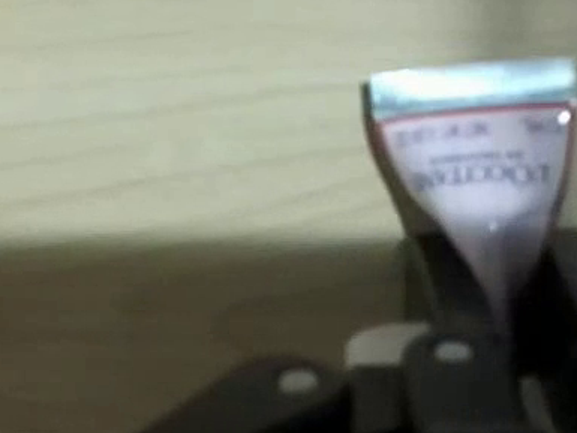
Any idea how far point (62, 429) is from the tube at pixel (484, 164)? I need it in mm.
85
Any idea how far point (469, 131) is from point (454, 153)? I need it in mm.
4
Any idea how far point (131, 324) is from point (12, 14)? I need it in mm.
53
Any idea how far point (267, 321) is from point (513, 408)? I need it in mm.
67
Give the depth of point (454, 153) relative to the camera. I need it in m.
0.154
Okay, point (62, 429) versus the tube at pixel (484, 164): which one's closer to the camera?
tube at pixel (484, 164)
